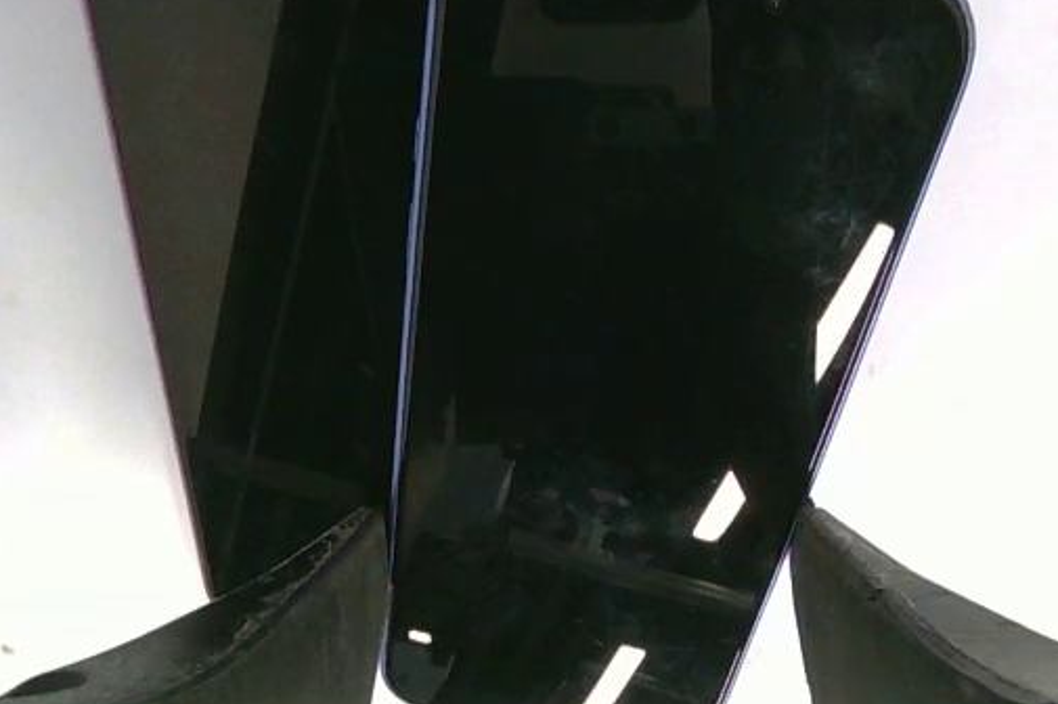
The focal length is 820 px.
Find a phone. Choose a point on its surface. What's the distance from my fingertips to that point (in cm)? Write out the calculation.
Where the fingertips would meet: pixel (588, 522), depth ≈ 14.9 cm
Phone: pixel (663, 202), depth ≈ 11.6 cm
Ahead = object depth − fingertip depth = 11.6 − 14.9 = -3.3 cm
Right of the fingertips ≈ 1.1 cm
Down from the fingertips ≈ -4.9 cm
Straight-line distance = √(ahead² + right² + down²) = √((-3.3)² + 1.1² + (-4.9)²) = 6.0 cm
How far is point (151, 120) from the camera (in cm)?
12.0
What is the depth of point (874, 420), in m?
0.157
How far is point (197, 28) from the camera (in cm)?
11.3
